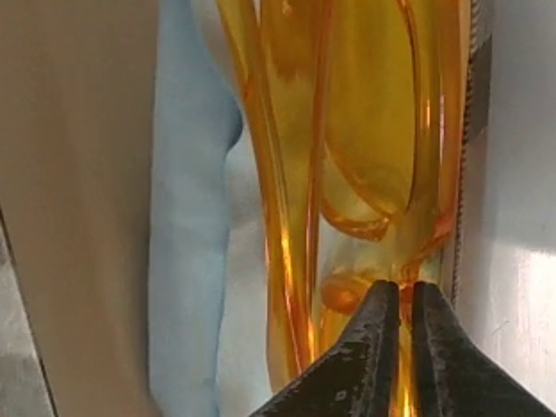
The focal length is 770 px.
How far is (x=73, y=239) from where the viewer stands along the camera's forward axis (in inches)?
5.15

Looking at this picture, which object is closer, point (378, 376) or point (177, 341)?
point (378, 376)

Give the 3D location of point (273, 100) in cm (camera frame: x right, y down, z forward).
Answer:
(0.0, -1.9, 13.4)

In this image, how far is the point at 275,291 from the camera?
0.488ft

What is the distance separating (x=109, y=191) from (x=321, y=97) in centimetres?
4.0

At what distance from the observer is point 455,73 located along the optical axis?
4.83 inches

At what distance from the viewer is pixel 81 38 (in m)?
0.125

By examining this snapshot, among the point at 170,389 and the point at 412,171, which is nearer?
the point at 412,171

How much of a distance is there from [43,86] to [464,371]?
0.073 metres

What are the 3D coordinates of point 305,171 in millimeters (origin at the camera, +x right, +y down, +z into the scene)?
(5, -7, 138)

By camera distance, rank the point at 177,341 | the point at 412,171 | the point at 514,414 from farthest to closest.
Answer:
the point at 177,341
the point at 412,171
the point at 514,414

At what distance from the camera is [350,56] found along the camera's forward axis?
0.420 feet

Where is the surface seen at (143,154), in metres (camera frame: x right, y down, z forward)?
(-0.024, -0.010, 0.147)

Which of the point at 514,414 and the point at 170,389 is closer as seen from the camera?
the point at 514,414

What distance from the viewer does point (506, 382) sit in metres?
0.091

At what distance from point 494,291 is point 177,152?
0.232ft

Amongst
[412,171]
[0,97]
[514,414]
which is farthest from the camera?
[412,171]

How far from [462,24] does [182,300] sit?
76 millimetres

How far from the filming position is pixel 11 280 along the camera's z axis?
0.396 feet

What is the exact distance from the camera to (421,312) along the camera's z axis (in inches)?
4.76

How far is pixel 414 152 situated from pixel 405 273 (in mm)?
24

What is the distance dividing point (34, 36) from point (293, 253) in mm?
57

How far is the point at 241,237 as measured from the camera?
0.503ft
